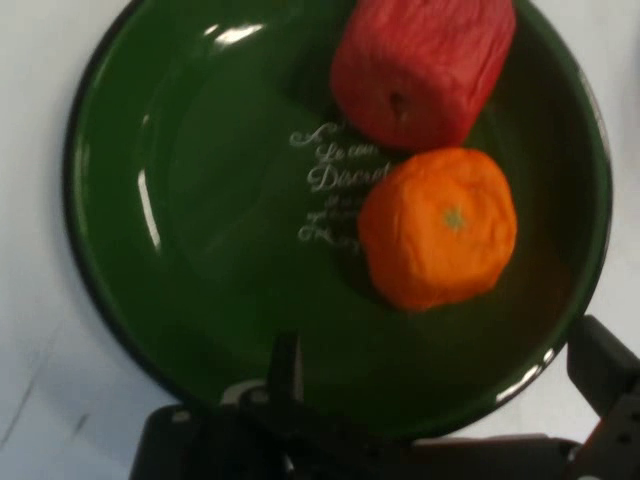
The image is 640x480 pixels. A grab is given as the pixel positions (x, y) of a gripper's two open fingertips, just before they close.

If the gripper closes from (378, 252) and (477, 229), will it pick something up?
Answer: No

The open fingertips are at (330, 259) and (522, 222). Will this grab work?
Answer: Yes

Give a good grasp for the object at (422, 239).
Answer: [[333, 263], [517, 212]]

